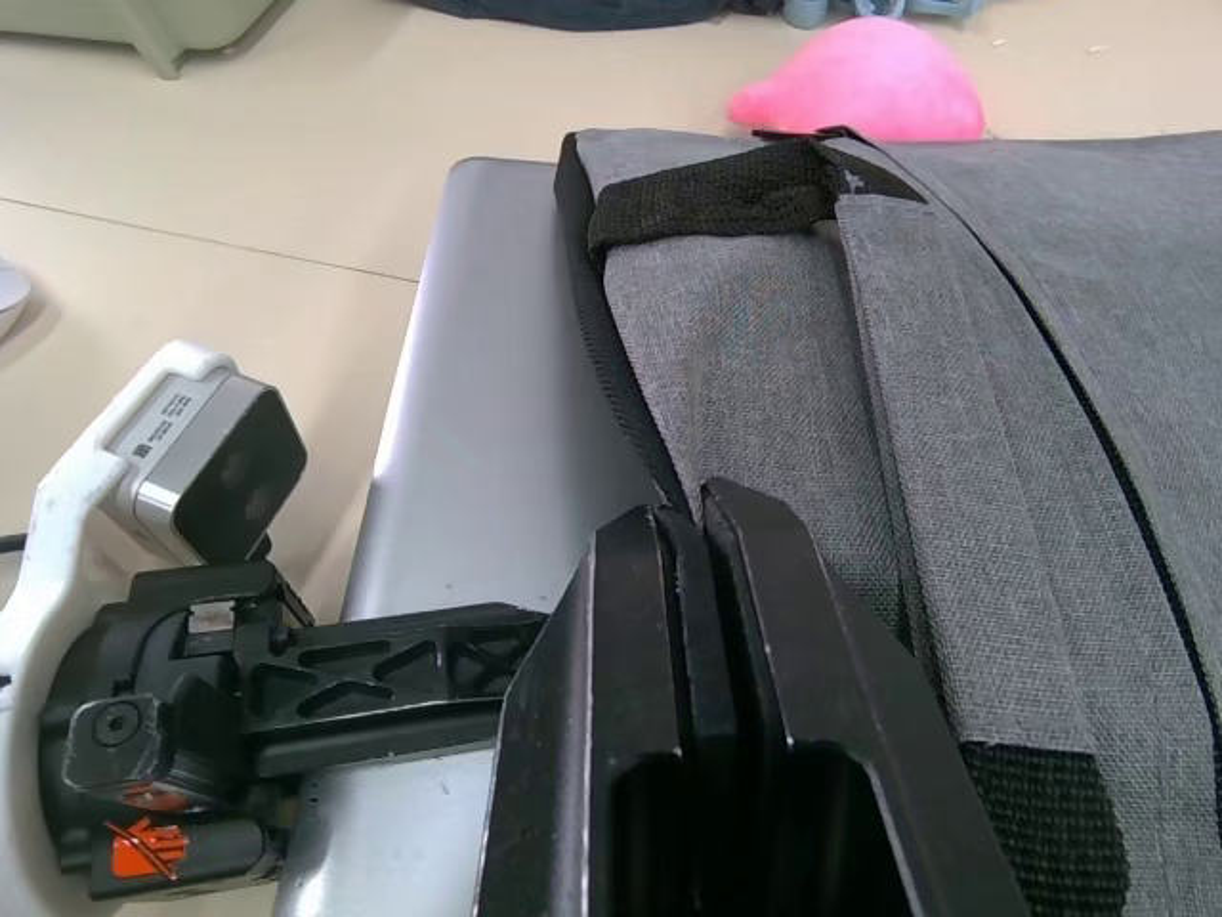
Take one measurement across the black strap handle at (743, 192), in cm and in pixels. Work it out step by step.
Real span ~ 4.7 cm
Edges: (595, 211), (832, 181)
Span in pixels = sqrt((832 - 595)**2 + (211 - 181)**2) = 239 px
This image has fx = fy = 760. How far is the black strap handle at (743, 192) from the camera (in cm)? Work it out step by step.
Depth = focal length * real span / span in pixels = 760 * 4.7 / 239 = 14.9 cm
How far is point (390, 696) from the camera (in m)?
0.124
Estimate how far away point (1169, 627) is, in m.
0.094
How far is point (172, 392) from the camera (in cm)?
15.4
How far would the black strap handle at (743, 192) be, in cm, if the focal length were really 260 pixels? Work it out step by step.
Depth = focal length * real span / span in pixels = 260 * 4.7 / 239 = 5.1 cm
